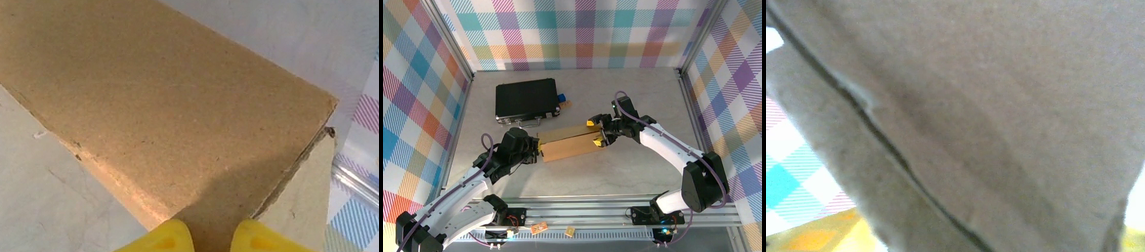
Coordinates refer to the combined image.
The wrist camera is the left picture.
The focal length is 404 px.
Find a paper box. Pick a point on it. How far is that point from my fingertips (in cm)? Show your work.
Where the fingertips would meet: pixel (212, 246), depth ~ 9.3 cm
Paper box: pixel (123, 83), depth ~ 11.6 cm
Ahead = object depth - fingertip depth = 11.6 - 9.3 = 2.3 cm
Right of the fingertips ~ -2.6 cm
Down from the fingertips ~ -3.8 cm
Distance = sqrt(ahead**2 + right**2 + down**2) = sqrt(2.3**2 + (-2.6)**2 + (-3.8)**2) = 5.1 cm
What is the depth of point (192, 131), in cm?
10.5
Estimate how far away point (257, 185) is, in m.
0.10
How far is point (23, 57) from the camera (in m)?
0.13
